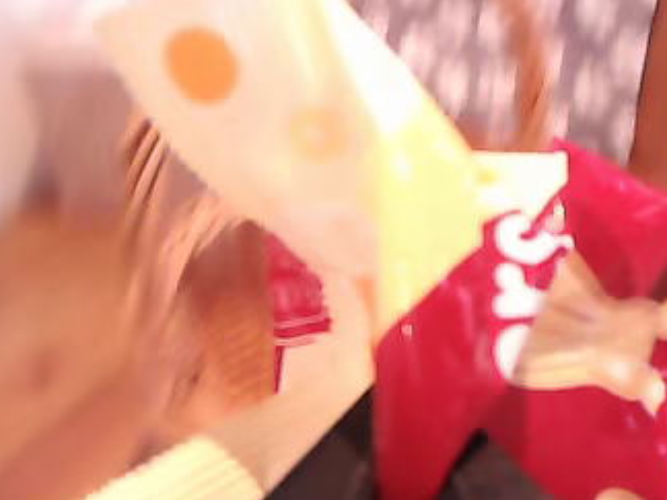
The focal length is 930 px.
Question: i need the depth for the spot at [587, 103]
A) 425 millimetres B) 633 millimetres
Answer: B

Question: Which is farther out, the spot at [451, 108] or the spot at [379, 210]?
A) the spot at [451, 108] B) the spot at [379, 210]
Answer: A

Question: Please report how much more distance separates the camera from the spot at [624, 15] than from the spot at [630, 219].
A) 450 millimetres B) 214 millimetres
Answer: A

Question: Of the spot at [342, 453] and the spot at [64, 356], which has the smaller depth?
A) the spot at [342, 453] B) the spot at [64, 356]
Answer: A

